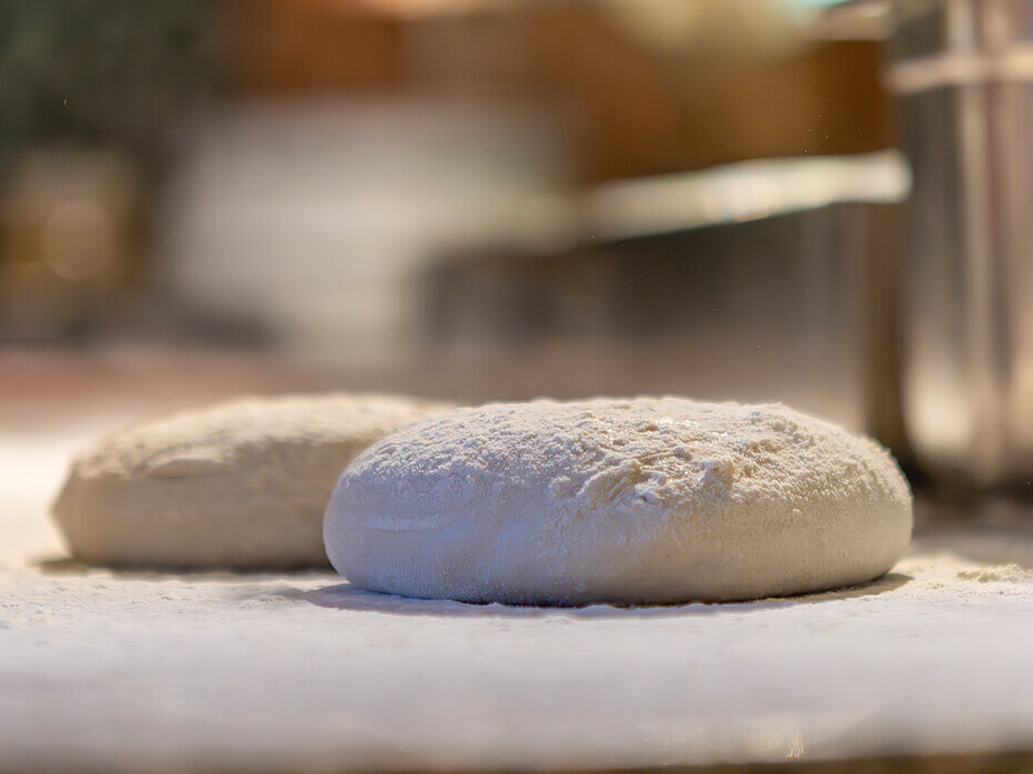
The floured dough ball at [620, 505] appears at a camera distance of 45.7 centimeters.
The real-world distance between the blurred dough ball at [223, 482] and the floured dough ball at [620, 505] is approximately 14.6 centimeters.
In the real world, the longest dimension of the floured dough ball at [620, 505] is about 12.7 centimeters.
